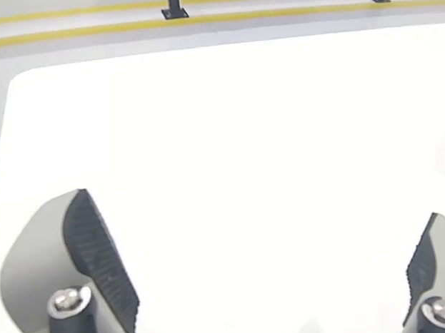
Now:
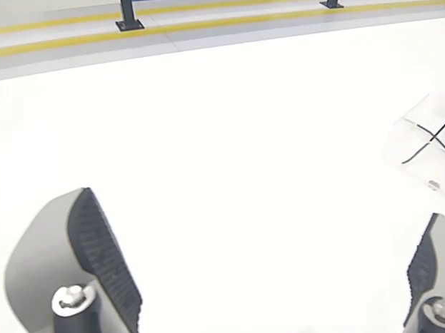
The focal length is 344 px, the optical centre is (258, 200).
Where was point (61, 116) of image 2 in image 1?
[115, 103]
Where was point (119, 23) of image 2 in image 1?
[165, 11]
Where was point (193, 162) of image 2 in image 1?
[242, 157]
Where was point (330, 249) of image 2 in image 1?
[379, 256]
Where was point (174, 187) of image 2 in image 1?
[223, 181]
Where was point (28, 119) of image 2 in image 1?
[84, 104]
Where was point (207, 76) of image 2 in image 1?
[257, 69]
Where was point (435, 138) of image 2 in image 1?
out of view
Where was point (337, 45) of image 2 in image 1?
[391, 43]
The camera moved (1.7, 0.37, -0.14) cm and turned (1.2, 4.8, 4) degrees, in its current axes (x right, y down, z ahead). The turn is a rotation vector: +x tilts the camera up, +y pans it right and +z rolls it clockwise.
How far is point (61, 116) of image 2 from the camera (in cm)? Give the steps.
In image 1: (115, 103)
Lens distortion: too large to triangulate
Estimated depth ≈ 35.3 cm
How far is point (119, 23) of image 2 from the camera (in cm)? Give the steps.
In image 1: (165, 11)
Lens distortion: too large to triangulate
Estimated depth ≈ 195.4 cm
